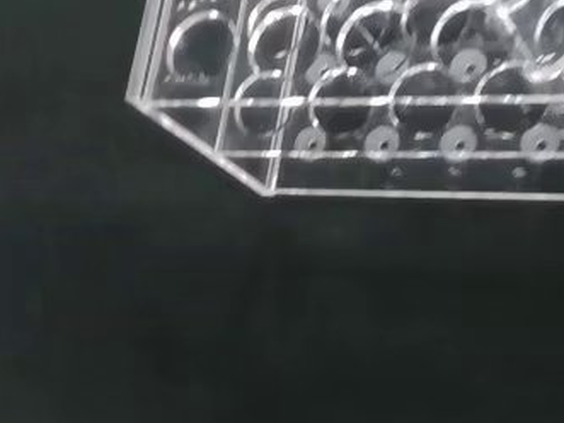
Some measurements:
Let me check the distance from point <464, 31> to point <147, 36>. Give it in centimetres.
About 10 centimetres.
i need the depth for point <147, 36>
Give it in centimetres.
About 27 centimetres.
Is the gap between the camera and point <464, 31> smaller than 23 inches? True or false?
True.
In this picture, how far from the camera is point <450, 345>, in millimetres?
About 282 millimetres.
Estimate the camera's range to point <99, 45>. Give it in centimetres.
About 38 centimetres.
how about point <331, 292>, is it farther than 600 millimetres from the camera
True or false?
False.
